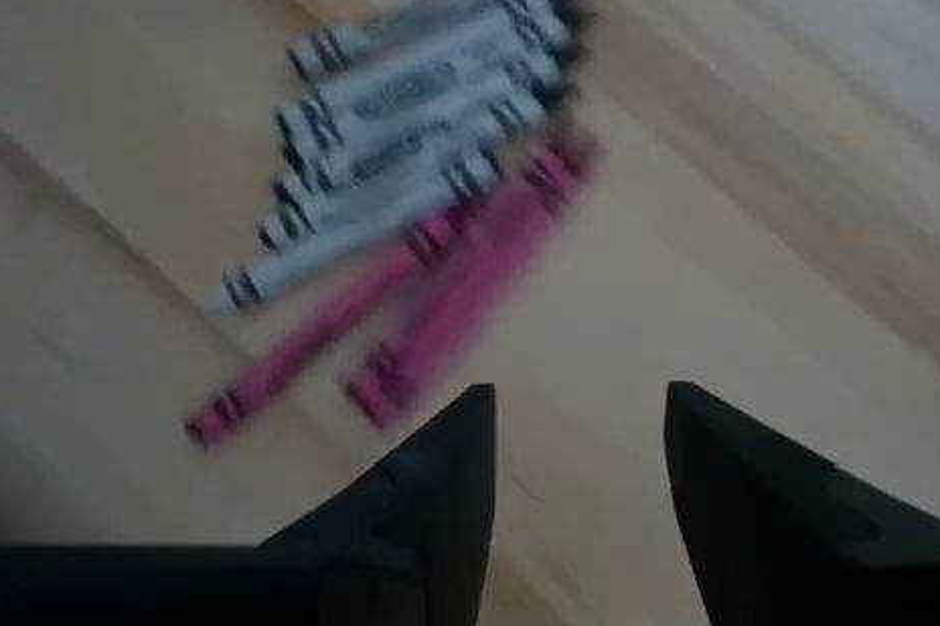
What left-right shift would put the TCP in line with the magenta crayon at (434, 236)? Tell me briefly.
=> Looks like 3 centimeters left.
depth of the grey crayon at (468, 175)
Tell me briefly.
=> The grey crayon at (468, 175) sits about 17 centimeters away.
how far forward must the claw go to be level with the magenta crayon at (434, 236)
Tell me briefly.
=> It's 7 centimeters.
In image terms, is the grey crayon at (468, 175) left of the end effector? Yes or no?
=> yes
